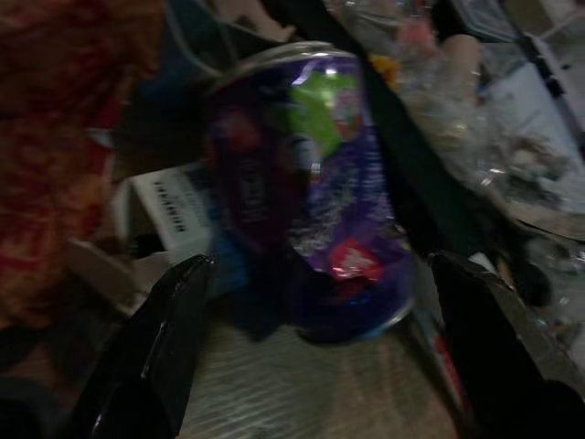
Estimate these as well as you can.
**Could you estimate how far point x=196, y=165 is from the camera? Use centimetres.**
13.8 centimetres

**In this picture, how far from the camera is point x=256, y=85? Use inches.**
4.8 inches

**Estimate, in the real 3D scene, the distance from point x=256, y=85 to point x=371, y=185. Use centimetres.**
5.1 centimetres

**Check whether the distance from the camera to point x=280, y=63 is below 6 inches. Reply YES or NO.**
YES

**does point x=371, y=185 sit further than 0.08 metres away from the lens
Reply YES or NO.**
YES

